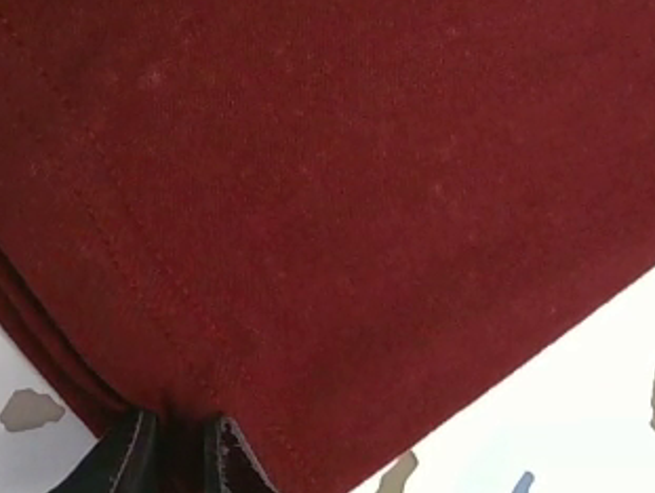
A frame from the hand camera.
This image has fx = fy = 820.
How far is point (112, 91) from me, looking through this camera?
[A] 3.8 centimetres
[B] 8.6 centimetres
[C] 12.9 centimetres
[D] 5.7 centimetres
C
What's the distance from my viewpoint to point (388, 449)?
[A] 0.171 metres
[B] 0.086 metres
A
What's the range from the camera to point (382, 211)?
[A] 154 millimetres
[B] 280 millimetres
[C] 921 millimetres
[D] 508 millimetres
A
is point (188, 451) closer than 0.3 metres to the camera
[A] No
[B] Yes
B
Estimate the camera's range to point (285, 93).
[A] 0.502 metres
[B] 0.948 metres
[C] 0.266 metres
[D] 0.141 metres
D
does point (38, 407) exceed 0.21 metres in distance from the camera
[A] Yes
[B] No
B
